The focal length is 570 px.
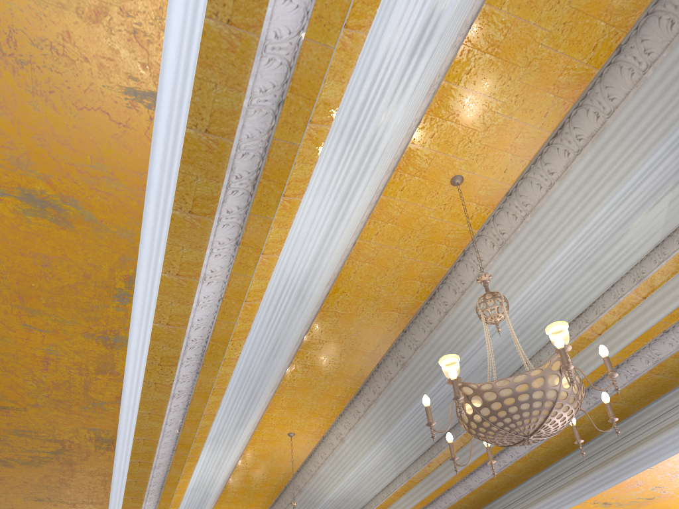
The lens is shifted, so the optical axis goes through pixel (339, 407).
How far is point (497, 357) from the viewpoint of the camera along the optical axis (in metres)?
5.11

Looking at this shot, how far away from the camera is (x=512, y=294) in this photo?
4486 mm

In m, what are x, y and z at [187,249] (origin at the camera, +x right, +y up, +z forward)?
(-0.78, 0.80, 2.90)

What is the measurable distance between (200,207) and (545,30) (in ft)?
7.35

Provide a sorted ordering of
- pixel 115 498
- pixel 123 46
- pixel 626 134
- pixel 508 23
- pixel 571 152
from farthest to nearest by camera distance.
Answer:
pixel 115 498
pixel 571 152
pixel 626 134
pixel 508 23
pixel 123 46

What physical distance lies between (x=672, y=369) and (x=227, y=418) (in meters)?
3.94

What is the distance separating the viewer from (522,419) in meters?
2.91

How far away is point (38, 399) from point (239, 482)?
5.57 meters

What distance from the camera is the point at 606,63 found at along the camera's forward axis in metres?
3.39

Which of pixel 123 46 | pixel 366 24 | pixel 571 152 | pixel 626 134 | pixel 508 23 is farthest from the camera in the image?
pixel 571 152

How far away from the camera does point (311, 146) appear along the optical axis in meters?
2.79

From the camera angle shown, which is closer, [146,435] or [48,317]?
[48,317]

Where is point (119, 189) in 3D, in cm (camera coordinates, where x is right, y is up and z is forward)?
(-74, 73, 192)

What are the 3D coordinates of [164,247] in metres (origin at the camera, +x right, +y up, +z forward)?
(-0.71, 0.64, 2.28)

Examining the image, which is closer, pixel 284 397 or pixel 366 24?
pixel 366 24

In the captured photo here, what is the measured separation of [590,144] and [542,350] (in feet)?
5.45

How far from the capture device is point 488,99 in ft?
11.6

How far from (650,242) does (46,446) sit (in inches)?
163

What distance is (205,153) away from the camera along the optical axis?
2.44m

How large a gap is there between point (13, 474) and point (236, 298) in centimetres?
189

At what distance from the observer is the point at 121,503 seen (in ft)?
14.9

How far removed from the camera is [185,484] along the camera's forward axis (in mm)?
6258

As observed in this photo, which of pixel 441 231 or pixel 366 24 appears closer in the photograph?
pixel 366 24
